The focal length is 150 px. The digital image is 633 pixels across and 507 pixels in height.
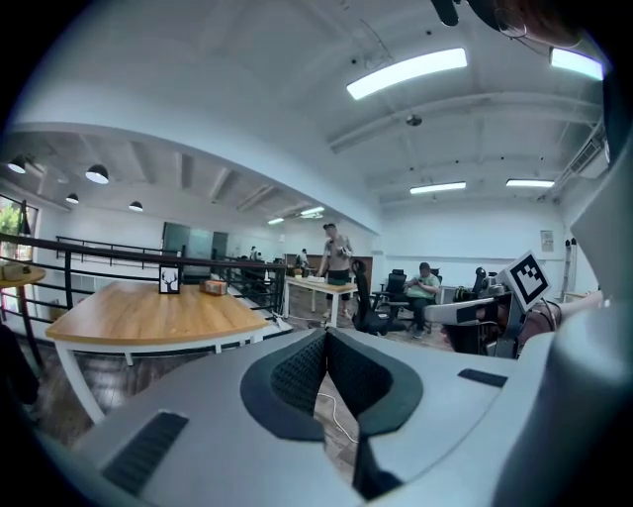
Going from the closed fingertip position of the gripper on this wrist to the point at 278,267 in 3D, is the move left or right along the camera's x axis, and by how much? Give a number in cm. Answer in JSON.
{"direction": "left", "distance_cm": 62.9}

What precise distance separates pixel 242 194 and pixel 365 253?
18.067 feet

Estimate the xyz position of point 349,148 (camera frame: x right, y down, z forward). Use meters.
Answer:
(0.549, -2.101, 2.648)

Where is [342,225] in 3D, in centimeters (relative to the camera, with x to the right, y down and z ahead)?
(83.4, -111.1, 603.5)

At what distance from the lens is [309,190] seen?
8.003 ft

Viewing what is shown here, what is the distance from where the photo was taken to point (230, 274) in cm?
409.5

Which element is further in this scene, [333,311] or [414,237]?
[414,237]

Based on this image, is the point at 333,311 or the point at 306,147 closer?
the point at 333,311

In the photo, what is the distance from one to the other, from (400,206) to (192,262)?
5499mm

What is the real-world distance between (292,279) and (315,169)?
2.024m

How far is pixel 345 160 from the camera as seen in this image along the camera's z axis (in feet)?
10.659

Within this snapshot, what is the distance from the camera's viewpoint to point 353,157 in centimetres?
319.7

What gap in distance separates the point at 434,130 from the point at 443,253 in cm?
330.2

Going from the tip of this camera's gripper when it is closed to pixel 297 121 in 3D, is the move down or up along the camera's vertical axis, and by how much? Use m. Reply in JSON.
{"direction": "up", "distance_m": 2.392}

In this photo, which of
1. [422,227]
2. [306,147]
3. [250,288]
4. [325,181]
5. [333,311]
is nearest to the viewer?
[333,311]

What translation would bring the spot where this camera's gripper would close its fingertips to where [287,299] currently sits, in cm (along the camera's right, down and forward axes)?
(-65.2, 81.6, 256.4)

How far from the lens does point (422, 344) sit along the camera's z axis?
189.0cm

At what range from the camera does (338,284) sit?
91.00 inches

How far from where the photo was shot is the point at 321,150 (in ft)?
8.734

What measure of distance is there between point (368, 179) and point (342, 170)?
4.138ft

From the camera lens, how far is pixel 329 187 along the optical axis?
2852mm

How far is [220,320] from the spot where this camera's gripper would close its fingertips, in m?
0.795

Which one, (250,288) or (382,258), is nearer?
(250,288)

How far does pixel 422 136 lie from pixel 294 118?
2.463 m

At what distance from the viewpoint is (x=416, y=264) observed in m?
4.272

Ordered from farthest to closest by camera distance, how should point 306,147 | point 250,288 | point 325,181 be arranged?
point 250,288 → point 325,181 → point 306,147

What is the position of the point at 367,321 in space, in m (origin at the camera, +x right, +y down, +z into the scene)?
(0.507, 0.773, 1.569)
